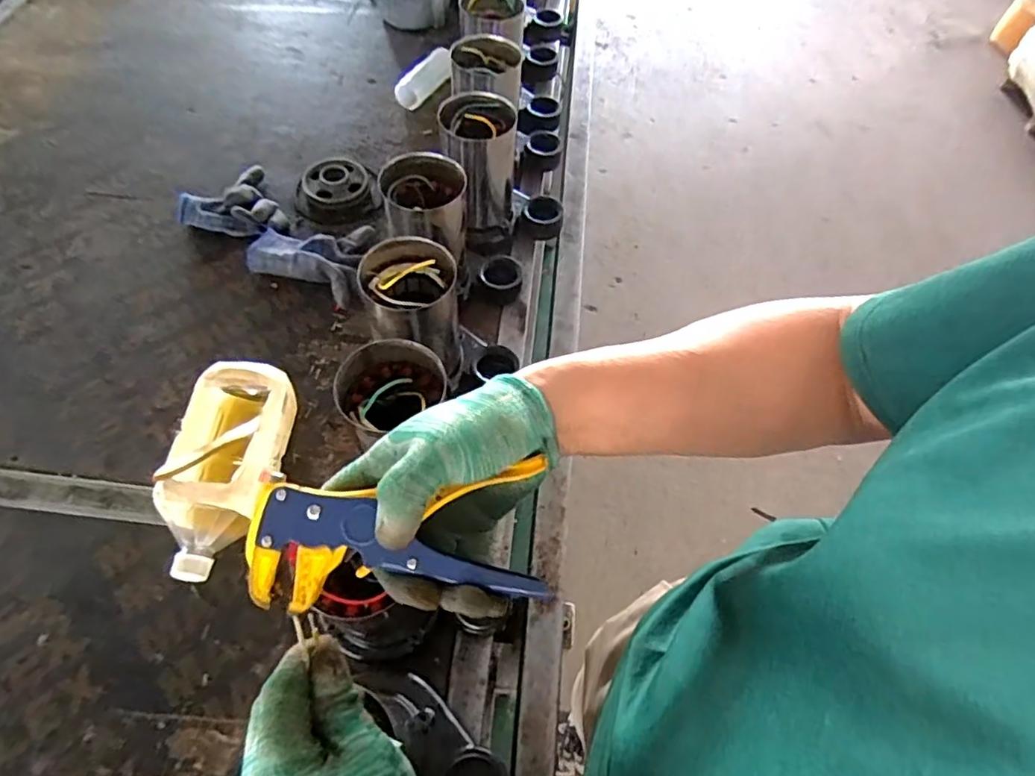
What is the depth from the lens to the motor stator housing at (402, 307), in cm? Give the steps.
Opposite edges: (446, 248), (446, 374)
Physical size across the view ≈ 13.2 cm
Size in the image = 374 - 248 = 126 px
Focal length ≈ 590 px
Depth = focal length × physical size / size in the image = 590 × 13.2 / 126 = 61.8 cm
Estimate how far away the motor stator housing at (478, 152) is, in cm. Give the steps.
Opposite edges: (476, 91), (476, 231)
Physical size across the view ≈ 17.7 cm
Size in the image = 231 - 91 = 140 px
Depth = focal length × physical size / size in the image = 590 × 17.7 / 140 = 74.6 cm
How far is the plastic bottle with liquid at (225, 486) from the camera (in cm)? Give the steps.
Opposite edges: (266, 363), (170, 576)
Physical size across the view ≈ 22.7 cm
Size in the image = √((266 - 170)² + (576 - 363)²) = 234 px
Depth = focal length × physical size / size in the image = 590 × 22.7 / 234 = 57.2 cm
